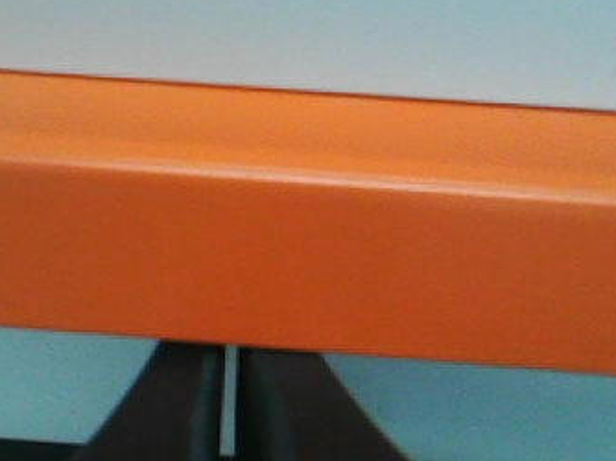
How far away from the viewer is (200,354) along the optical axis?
0.10m

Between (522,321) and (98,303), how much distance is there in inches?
1.85

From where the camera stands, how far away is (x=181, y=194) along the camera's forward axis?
9.7 cm

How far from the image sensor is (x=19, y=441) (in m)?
0.15

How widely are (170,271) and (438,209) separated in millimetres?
30

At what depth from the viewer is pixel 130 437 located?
0.08m

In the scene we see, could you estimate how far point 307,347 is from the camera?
104 millimetres

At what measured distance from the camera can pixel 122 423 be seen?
0.281 feet

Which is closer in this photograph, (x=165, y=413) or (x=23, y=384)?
(x=165, y=413)

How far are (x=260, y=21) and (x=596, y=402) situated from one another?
0.285 ft

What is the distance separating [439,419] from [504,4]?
7.5 cm

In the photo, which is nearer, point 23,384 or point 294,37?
point 294,37

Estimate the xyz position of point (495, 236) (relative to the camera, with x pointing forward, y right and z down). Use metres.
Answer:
(0.100, 0.020, 0.001)

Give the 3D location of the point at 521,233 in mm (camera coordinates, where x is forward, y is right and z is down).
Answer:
(100, 23, 0)

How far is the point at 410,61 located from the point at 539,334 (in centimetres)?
3.5

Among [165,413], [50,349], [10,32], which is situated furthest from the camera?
[50,349]

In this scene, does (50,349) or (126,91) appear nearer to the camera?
(126,91)

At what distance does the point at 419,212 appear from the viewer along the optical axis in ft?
0.33

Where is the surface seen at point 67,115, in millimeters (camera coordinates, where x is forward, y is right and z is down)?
(104, -28, -13)

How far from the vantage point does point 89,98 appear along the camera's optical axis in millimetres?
107

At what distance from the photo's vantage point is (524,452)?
0.512ft

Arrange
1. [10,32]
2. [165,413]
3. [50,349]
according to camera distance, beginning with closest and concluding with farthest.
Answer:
[165,413] < [10,32] < [50,349]

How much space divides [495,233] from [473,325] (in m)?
0.01
